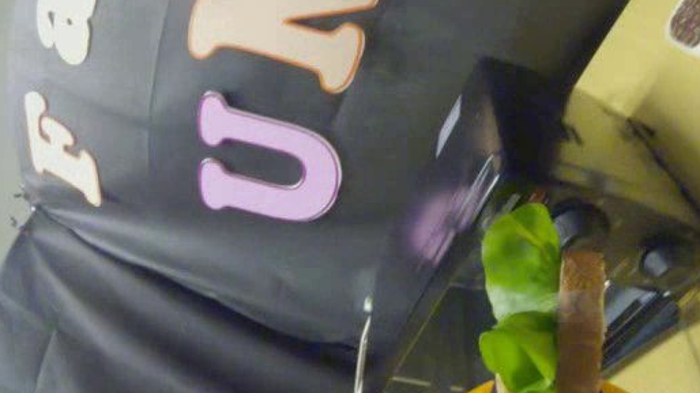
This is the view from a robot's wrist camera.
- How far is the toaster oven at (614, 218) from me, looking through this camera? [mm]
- Roughly 209 mm from the viewpoint.
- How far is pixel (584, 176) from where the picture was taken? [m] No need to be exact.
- Close to 0.22 m.
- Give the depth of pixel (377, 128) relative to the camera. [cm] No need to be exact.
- 78 cm or so.
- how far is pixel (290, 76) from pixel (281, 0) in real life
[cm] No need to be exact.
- I'd say 15 cm.
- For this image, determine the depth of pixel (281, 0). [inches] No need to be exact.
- About 26 in from the camera.
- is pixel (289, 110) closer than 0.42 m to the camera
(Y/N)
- N
